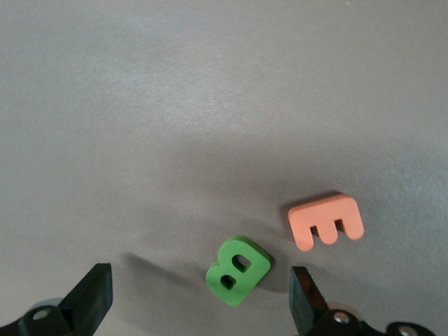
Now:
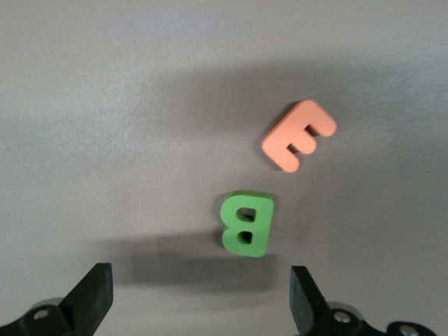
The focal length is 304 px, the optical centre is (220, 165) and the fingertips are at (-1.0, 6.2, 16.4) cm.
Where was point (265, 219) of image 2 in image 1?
[255, 276]
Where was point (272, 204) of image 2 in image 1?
[268, 266]
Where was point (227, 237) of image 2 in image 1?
[212, 273]
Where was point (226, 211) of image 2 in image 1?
[225, 250]
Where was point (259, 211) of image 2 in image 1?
[254, 266]
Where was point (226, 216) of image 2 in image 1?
[222, 255]
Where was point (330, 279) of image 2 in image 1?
out of view
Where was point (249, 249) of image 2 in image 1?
[226, 294]
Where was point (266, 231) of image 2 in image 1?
[250, 286]
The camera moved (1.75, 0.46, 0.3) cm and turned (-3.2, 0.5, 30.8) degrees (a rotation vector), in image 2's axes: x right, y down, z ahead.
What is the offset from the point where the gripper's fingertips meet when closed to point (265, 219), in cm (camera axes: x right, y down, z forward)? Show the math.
Match in image 1: (255, 276)
Lens distortion: small
Without the rotation = (255, 276) rotated by (3.2, -0.5, -30.8) degrees = (298, 226)
Disparity in x = 298 − 265 = 33 px
Pixels from centre = 298 − 220 = 78 px
Depth = (focal length × move right − pixels from centre × move ahead) ÷ disparity = (304 × 1.75 − 78 × 0.3) ÷ 33 = (532 − 23.4) ÷ 33 = 508.6 ÷ 33 = 15.4 cm
Right of the camera = (x − centre x) × depth ÷ focal length = (265 − 220) × 15.4 ÷ 304 = 2.3 cm
Down from the camera = (y − centre y) × depth ÷ focal length = (219 − 165) × 15.4 ÷ 304 = 2.7 cm
From the fingertips = (right, down, depth) − fingertips = (2.3, 2.7, 15.4) − (-1.0, 6.2, 16.4) = (3.3, -3.5, -1.0) cm
Would the fingertips close on that exact spot? no
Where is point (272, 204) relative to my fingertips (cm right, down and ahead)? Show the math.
Match in image 1: (268, 266)
Lens distortion: small
Without the rotation = (268, 266) rotated by (3.2, -0.5, -30.8) degrees = (305, 211)
Disparity in x = 305 − 272 = 33 px
Pixels from centre = 305 − 220 = 85 px
Depth = (focal length × move right − pixels from centre × move ahead) ÷ disparity = (304 × 1.75 − 85 × 0.3) ÷ 33 = (532 − 25.5) ÷ 33 = 506.5 ÷ 33 = 15.3 cm
Right of the camera = (x − centre x) × depth ÷ focal length = (272 − 220) × 15.3 ÷ 304 = 2.6 cm
Down from the camera = (y − centre y) × depth ÷ focal length = (204 − 165) × 15.3 ÷ 304 = 2.0 cm
From the fingertips = (right, down, depth) − fingertips = (2.6, 2.0, 15.3) − (-1.0, 6.2, 16.4) = (3.6, -4.2, -1.1) cm
Would the fingertips close on that exact spot? no
